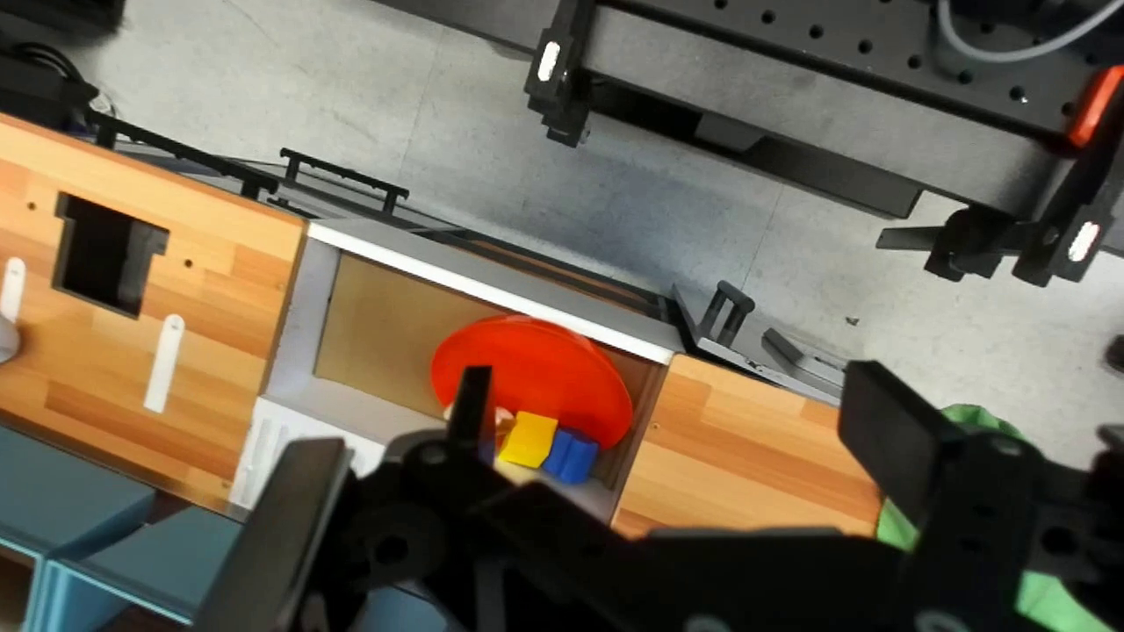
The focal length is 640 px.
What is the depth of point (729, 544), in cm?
9.3
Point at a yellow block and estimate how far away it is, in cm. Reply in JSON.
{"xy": [529, 438], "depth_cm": 61.7}
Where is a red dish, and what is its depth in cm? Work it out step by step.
Location: (543, 374)
Edge pixels: (436, 348), (631, 400)
Apparent size = sqrt((631 - 436)**2 + (400 - 348)**2) = 202 px
Actual size ~ 18.3 cm
Distance from the camera = focal length * actual size / apparent size = 640 * 18.3 / 202 = 58.0 cm
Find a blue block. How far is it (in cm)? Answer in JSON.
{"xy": [572, 457], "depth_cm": 60.3}
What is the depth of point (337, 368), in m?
0.663
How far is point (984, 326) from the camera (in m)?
1.074
